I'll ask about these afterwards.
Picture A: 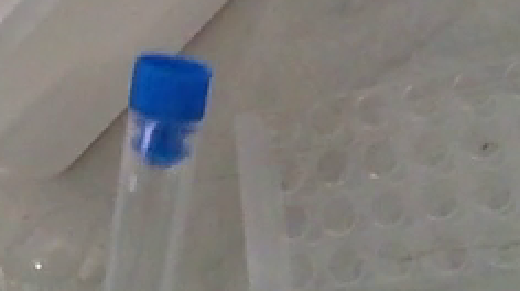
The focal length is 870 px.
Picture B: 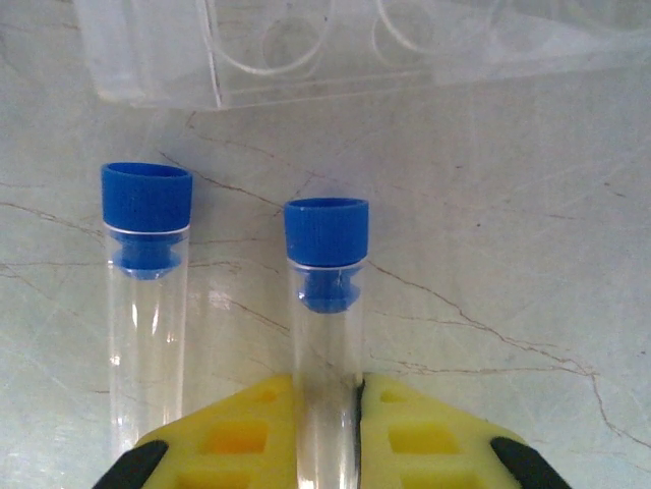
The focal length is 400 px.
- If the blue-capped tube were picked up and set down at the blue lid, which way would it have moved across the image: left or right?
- Right.
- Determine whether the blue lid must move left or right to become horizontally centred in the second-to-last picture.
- Right.
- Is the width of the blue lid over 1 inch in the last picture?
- No.
